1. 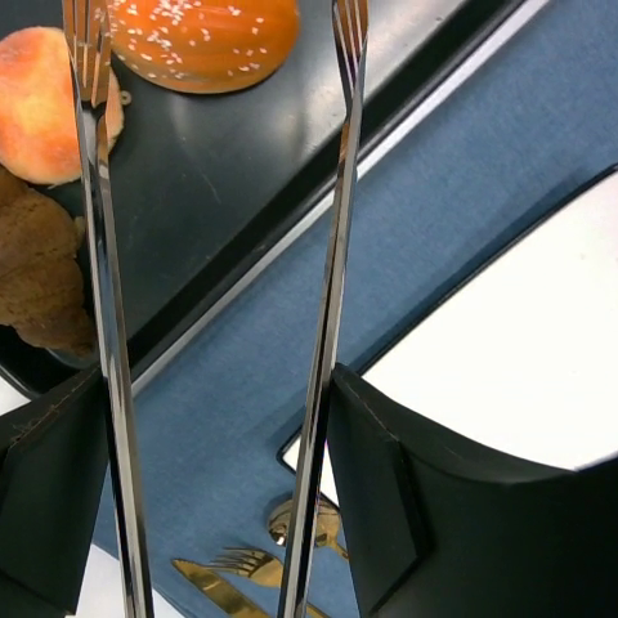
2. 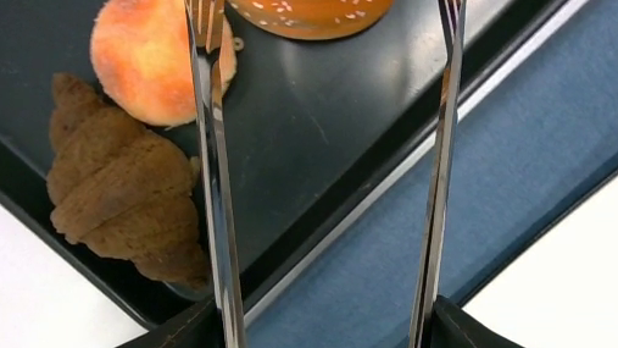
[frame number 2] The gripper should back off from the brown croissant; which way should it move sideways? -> right
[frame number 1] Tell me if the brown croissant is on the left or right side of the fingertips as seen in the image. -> left
